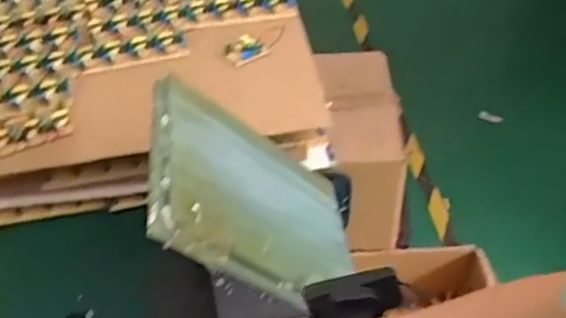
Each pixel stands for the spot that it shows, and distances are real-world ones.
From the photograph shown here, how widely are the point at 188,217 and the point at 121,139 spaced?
0.246 metres

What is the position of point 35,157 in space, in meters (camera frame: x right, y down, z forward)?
(-0.277, -0.002, 0.675)

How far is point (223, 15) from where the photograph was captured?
845 mm

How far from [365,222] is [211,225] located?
31.55 inches

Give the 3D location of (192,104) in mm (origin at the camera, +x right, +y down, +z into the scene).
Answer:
(-84, -49, 570)

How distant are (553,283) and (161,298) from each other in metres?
0.518

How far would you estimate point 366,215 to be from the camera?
1.247 meters

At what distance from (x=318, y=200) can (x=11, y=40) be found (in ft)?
1.535

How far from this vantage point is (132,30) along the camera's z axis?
0.815 m

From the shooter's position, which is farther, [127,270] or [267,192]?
[127,270]

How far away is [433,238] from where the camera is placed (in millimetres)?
1611

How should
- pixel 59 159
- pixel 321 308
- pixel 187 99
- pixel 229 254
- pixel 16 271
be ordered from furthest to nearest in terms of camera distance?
1. pixel 16 271
2. pixel 59 159
3. pixel 187 99
4. pixel 229 254
5. pixel 321 308

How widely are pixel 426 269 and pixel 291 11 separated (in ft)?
2.259

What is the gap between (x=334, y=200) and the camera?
0.719 m

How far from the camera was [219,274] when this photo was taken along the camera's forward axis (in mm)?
521

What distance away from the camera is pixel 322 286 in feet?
1.479

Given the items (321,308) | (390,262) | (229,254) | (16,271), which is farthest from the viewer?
(390,262)

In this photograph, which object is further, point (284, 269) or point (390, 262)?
point (390, 262)

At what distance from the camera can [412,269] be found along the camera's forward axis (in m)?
1.303

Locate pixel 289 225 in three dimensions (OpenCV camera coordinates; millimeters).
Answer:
(5, 65, 599)

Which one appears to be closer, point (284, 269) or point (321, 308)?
point (321, 308)

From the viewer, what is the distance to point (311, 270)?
0.586 metres

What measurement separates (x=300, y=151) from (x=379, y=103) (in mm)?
521
